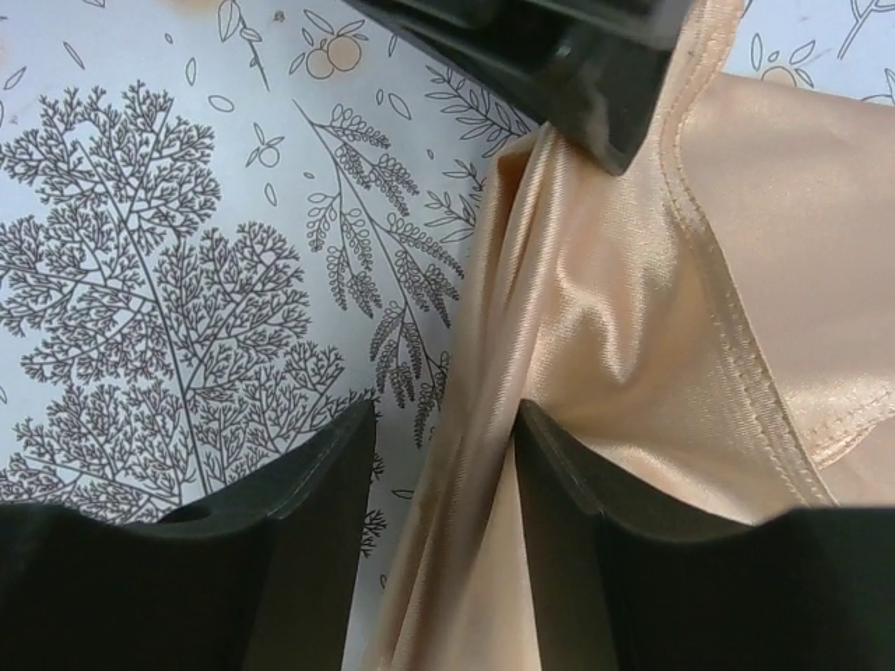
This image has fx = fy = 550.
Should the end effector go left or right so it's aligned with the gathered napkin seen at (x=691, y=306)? right
